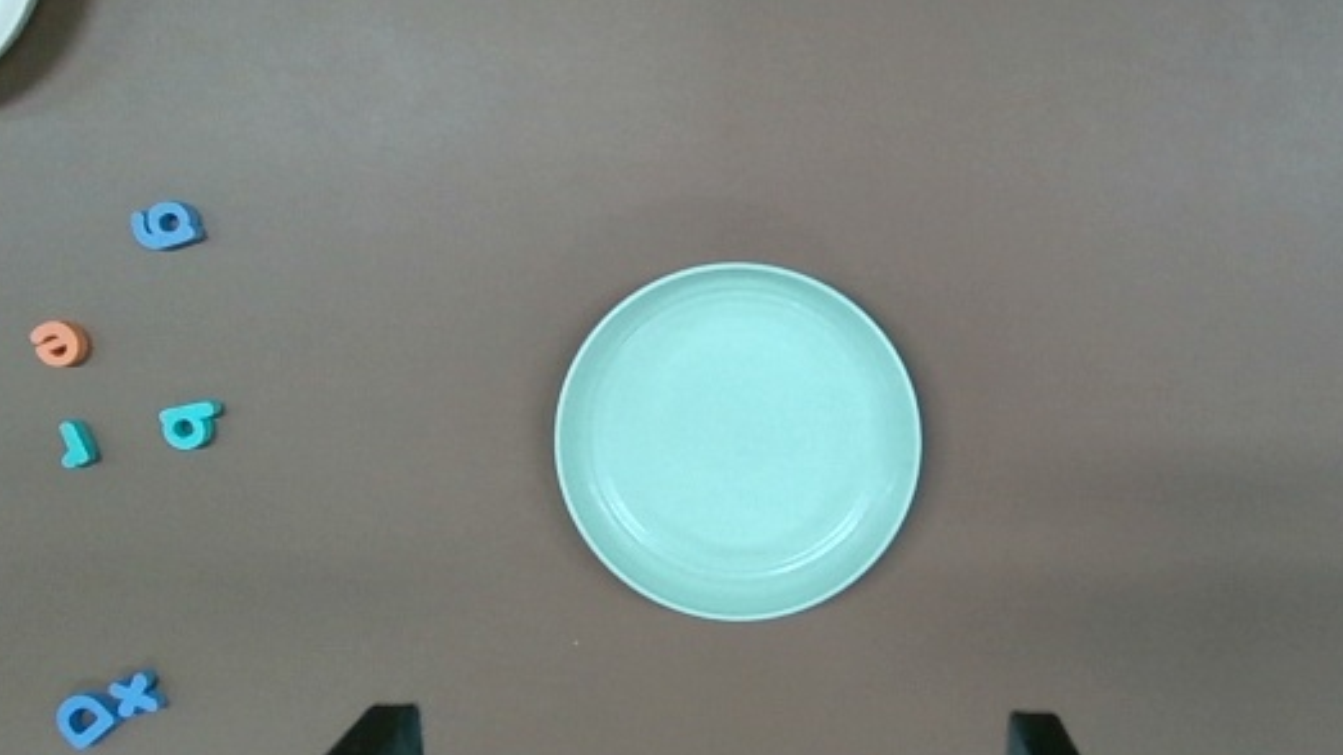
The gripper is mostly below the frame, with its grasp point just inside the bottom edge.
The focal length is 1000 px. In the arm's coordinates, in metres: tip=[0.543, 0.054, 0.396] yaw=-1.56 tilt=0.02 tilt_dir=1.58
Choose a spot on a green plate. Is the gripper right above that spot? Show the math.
Green plate: at (740, 412)
Spot straight below the gripper: (777, 396)
Error right in the image: about -0.021 m
Error up in the image: about -0.010 m
Image right, in the arm's axes = (cos(yaw), sin(yaw)) = (cos(-1.56), sin(-1.56)) = (0.011, -1.000)
Image up, in the arm's axes = (-sin(yaw), cos(yaw)) = (1.000, 0.011)
Move = error right * image right + error up * image up = -0.021 * (0.011, -1.000) + (-0.010) * (1.000, 0.011) = (-0.010, 0.021) m
Target = tip + move = (0.543, 0.054) + (-0.010, 0.021) = (0.533, 0.075) m
Length of the move = sqrt((-0.010)^2 + 0.021^2) = 0.023 m
Lined up (within 0.02 m)? 0.023 >= 0.02, so no
